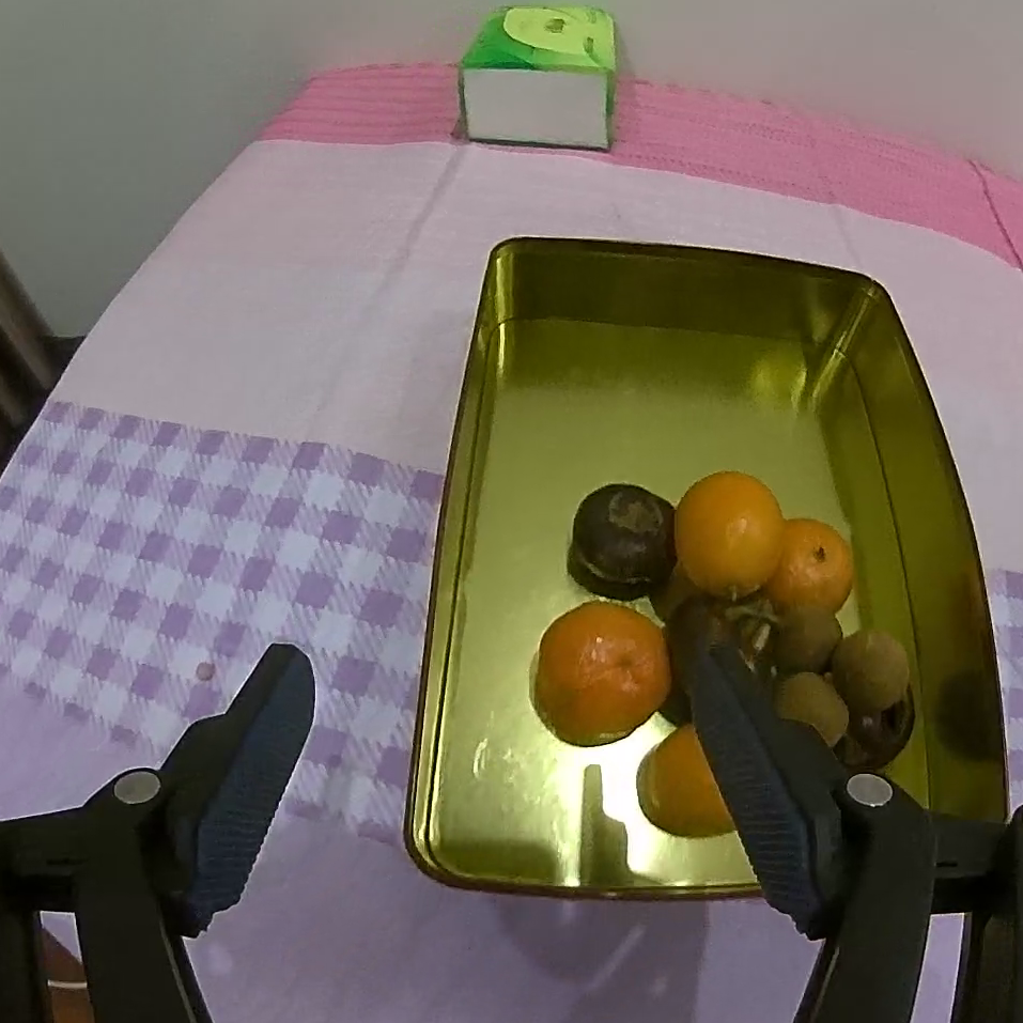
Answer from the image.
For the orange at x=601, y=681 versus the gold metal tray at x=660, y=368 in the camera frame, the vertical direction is down.
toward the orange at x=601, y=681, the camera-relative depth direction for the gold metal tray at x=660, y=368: closer
